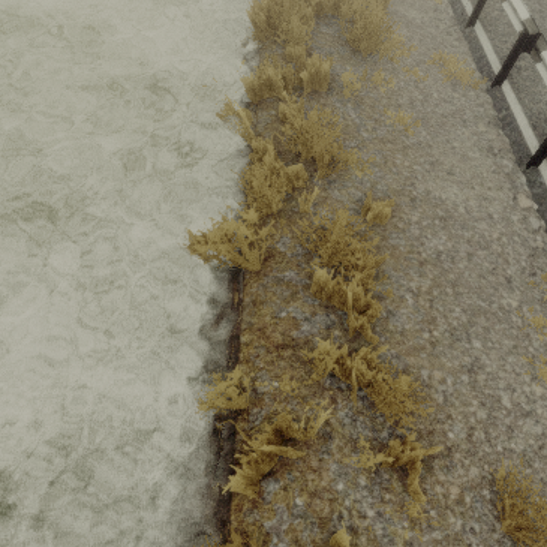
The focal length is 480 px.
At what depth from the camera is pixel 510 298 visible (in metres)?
4.87

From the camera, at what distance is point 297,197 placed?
5321mm

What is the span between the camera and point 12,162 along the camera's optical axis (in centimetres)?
559

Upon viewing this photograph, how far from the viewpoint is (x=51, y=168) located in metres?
5.61

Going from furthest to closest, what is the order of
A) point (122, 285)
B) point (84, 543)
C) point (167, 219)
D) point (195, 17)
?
point (195, 17) > point (167, 219) > point (122, 285) > point (84, 543)

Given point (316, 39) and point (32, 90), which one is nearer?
point (32, 90)

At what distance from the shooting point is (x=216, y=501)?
338 cm

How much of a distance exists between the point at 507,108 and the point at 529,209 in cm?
217

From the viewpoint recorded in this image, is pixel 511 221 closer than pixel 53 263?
No

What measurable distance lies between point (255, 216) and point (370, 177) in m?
2.01

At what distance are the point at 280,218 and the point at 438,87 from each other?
409 centimetres

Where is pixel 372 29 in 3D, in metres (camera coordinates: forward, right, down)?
(7.28, 1.49, -3.57)

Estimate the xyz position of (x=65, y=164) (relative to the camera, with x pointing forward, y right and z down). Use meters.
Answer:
(5.69, -2.33, -1.21)

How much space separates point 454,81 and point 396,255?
4.27m

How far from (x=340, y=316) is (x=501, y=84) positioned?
18.2 ft

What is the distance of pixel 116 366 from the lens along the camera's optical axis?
13.7 ft

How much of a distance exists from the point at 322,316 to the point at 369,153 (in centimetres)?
265

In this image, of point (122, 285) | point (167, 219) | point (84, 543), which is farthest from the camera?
point (167, 219)

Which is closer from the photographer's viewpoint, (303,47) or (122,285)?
(122,285)

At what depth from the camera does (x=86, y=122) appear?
622 centimetres

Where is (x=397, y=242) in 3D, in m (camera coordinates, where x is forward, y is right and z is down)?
(5.10, 1.35, -0.32)

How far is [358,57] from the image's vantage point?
7567 mm

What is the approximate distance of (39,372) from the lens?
407 cm
